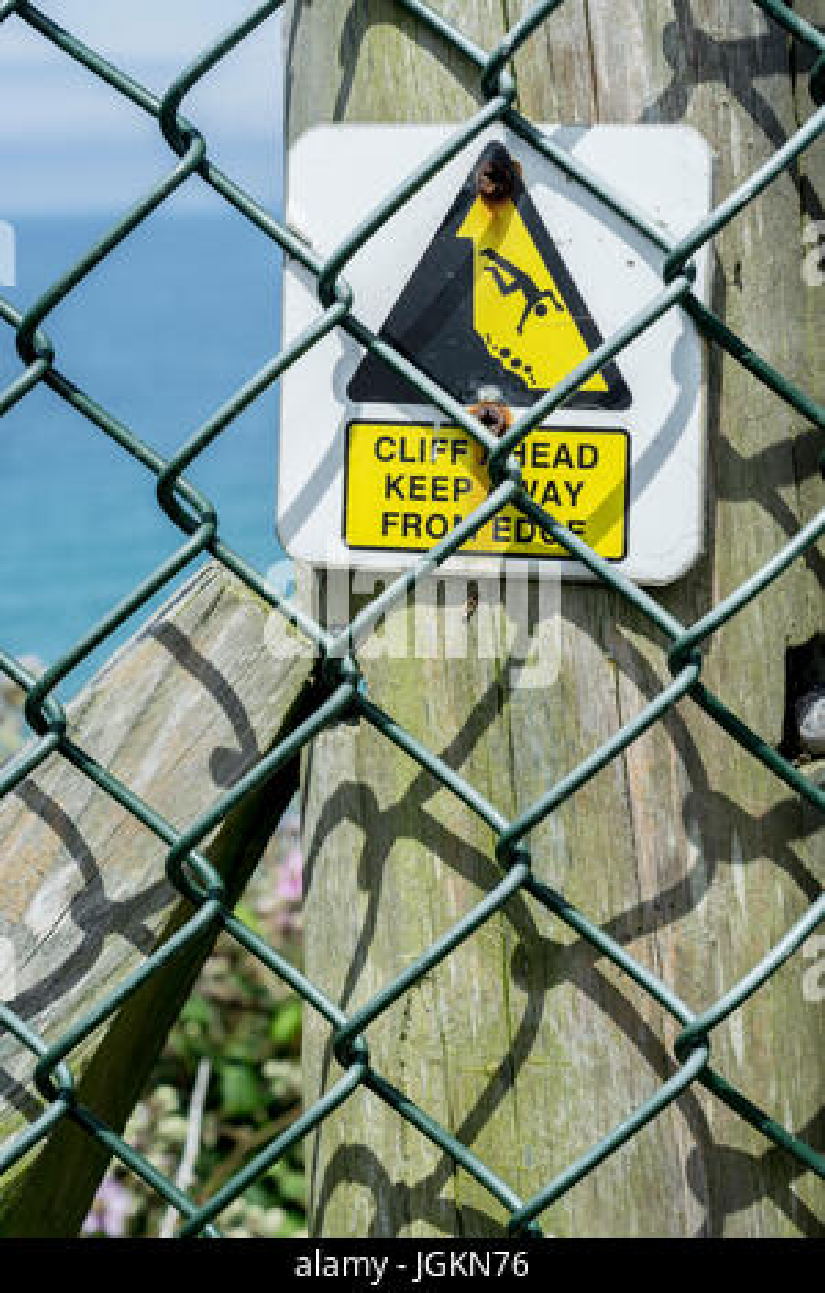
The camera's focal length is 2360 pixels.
Width-wise, the white sign board located at 499,342 comes in at 98 mm.
Along the camera's viewing axis, the white sign board located at 499,342 is 550 mm out.
